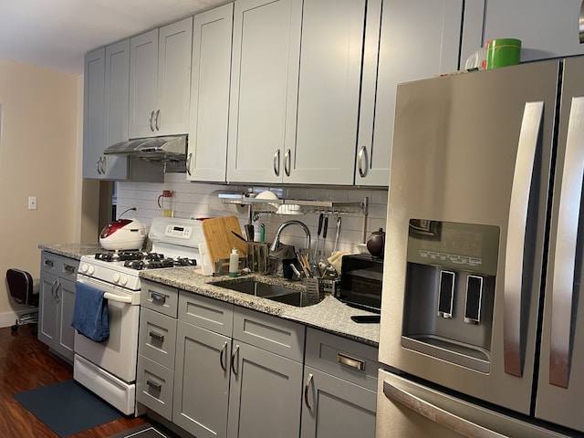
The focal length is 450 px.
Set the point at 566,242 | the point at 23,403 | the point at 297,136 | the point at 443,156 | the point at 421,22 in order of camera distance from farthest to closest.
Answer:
1. the point at 23,403
2. the point at 297,136
3. the point at 421,22
4. the point at 443,156
5. the point at 566,242

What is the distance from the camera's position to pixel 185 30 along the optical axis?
289 cm

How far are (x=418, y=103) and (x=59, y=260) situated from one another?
3.07 metres

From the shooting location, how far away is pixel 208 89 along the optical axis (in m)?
2.74

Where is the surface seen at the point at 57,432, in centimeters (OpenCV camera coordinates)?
(-130, 119, 250)

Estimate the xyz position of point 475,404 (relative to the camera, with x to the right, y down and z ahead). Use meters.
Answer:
(0.48, 0.49, 1.18)

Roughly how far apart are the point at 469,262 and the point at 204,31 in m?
2.26

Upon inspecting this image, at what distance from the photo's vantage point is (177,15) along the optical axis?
2.89 metres

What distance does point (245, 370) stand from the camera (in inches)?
81.7

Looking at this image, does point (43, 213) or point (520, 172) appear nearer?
point (520, 172)

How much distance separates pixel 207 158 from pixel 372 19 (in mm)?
1278

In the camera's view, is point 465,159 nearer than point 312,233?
Yes

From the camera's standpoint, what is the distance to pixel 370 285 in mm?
2014

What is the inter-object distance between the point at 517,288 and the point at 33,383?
128 inches

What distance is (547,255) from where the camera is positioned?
1.06 m

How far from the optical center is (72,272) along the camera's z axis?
3258mm

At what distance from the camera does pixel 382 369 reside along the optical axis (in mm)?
1421

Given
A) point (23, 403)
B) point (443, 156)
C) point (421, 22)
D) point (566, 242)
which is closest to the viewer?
point (566, 242)

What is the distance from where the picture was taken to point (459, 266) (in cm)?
123

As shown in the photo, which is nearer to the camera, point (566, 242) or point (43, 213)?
point (566, 242)

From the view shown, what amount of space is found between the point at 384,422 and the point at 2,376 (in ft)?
9.83

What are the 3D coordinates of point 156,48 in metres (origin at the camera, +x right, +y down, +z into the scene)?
(-0.94, -1.18, 3.11)

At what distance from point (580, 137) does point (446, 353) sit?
2.08 feet
